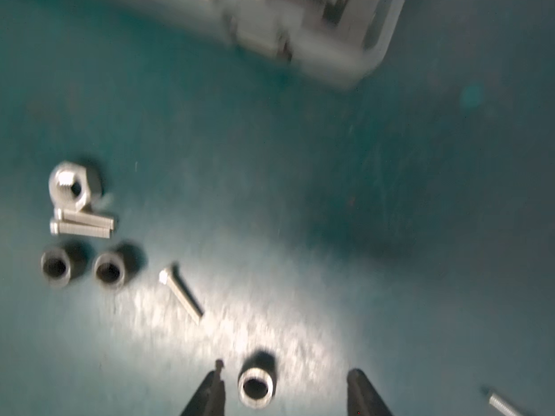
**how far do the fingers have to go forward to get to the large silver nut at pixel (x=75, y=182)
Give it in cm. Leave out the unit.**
10.8

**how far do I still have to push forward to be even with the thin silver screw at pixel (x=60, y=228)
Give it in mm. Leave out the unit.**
100

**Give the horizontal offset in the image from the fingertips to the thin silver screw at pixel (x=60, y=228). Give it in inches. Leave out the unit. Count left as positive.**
+5.3

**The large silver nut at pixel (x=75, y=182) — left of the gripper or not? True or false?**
True.

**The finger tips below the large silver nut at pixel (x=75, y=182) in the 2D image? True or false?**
True.

